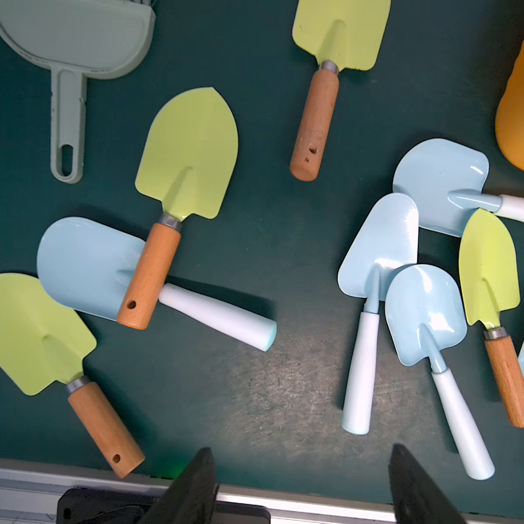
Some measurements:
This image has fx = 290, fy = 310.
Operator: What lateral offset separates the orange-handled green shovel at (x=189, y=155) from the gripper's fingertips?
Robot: Approximately 3.7 in to the left.
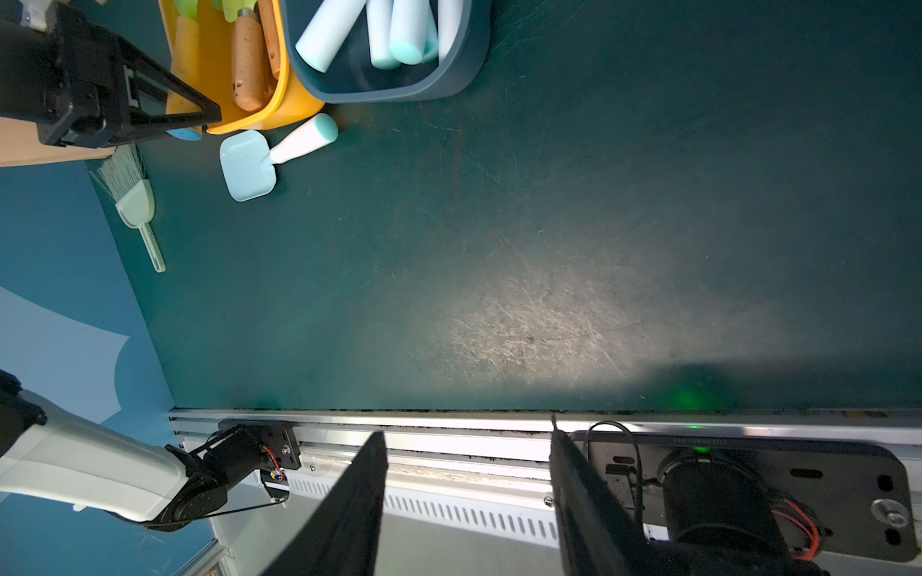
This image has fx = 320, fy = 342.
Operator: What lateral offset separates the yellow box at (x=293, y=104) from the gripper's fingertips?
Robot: Approximately 6.2 in to the left.
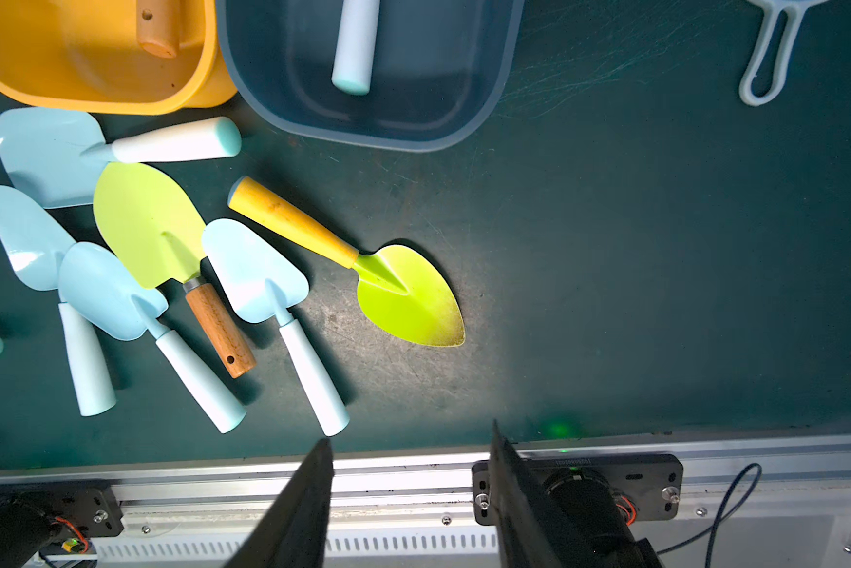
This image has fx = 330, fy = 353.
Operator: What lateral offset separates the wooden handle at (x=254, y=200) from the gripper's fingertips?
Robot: Approximately 4.6 in to the left.
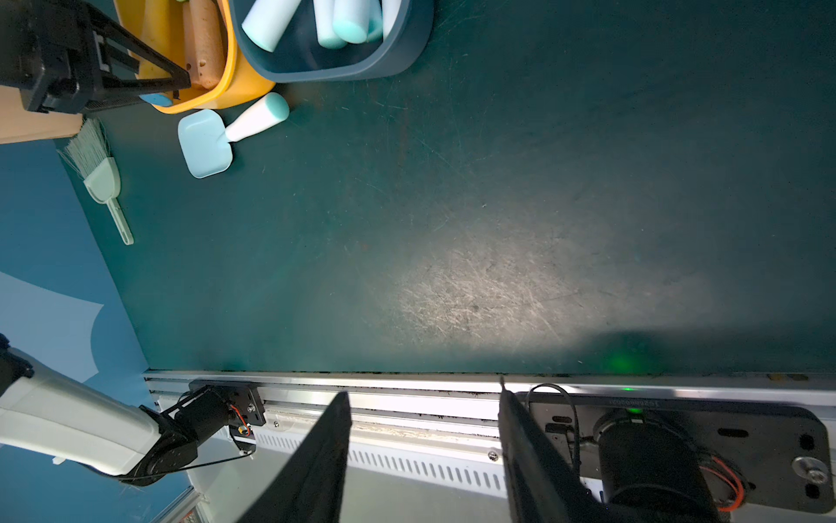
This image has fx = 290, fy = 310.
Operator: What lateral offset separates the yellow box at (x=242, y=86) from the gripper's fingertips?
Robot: Approximately 6.7 in to the left.
